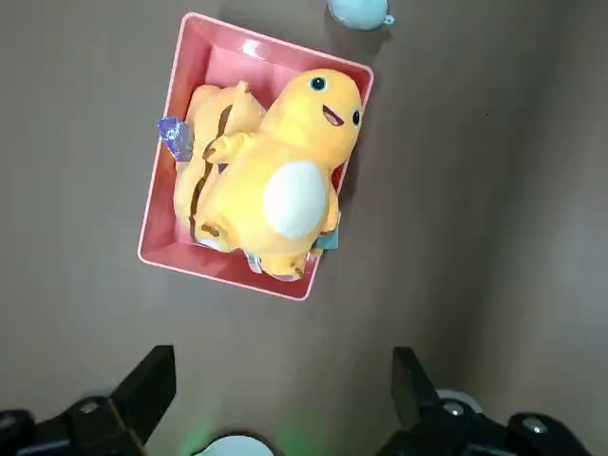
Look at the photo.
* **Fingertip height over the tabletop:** 44 cm
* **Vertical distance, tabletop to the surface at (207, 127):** 11 cm
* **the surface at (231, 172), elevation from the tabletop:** 17 cm
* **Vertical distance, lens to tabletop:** 58 cm
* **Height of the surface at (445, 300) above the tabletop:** 0 cm
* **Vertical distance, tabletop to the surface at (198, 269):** 8 cm
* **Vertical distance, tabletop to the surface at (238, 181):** 18 cm
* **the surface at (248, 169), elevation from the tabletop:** 18 cm
